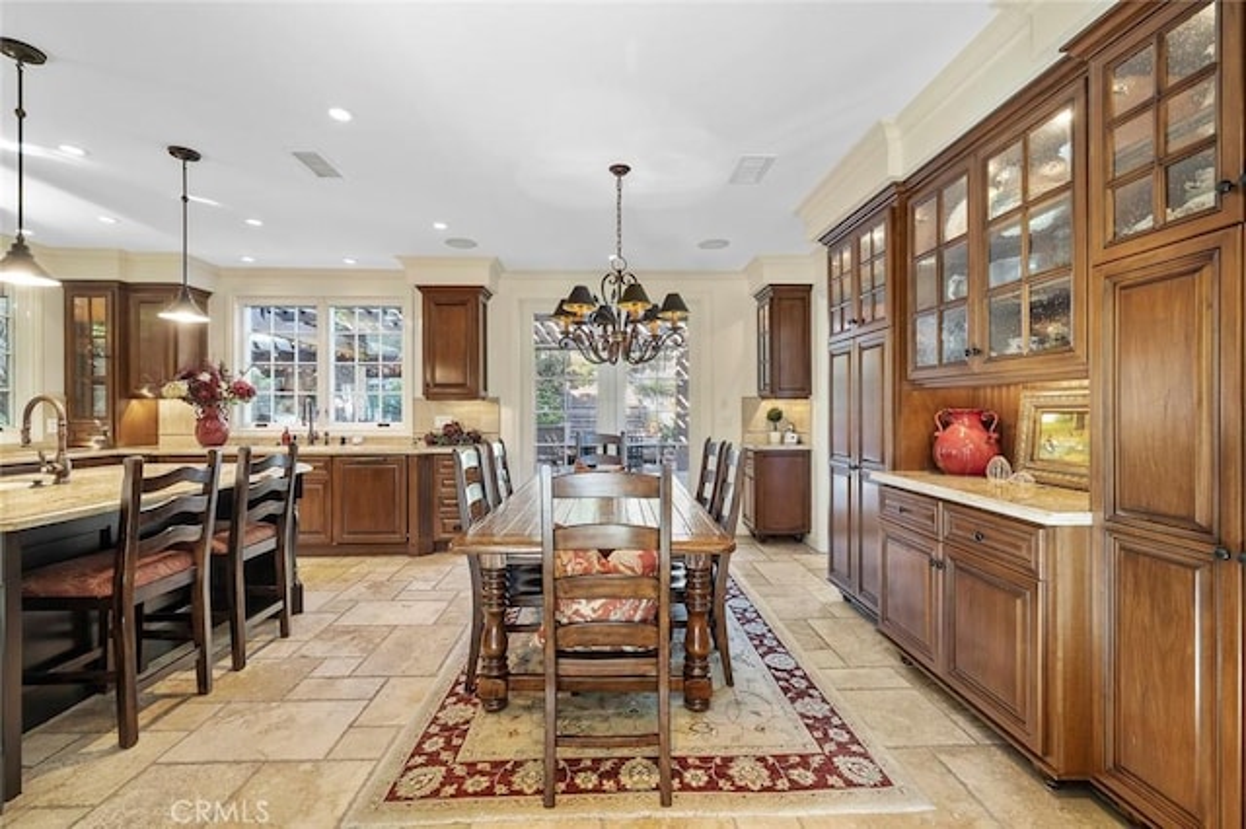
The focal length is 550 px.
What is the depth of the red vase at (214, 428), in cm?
385.4
